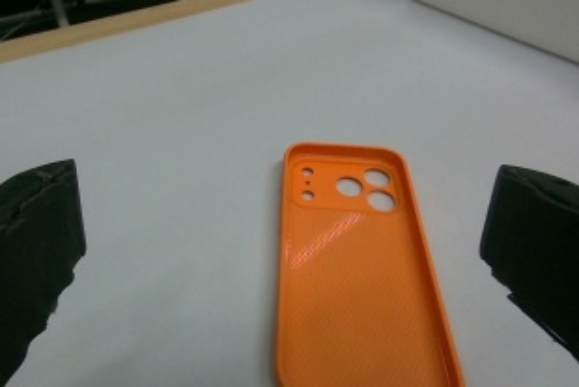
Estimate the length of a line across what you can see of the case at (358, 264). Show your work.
Real span ≈ 7.7 cm
Endpoints: (279, 264), (432, 264)
Span in the image = 432 − 279 = 153 px
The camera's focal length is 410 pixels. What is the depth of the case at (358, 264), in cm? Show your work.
Distance from the camera = focal length × real span ÷ span in the image = 410 × 7.7 ÷ 153 = 20.6 cm
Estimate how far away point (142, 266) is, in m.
0.210
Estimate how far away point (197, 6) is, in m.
0.516
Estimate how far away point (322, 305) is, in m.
0.192
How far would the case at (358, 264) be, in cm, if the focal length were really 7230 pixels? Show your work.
Distance from the camera = focal length × real span ÷ span in the image = 7230 × 7.7 ÷ 153 = 363.9 cm
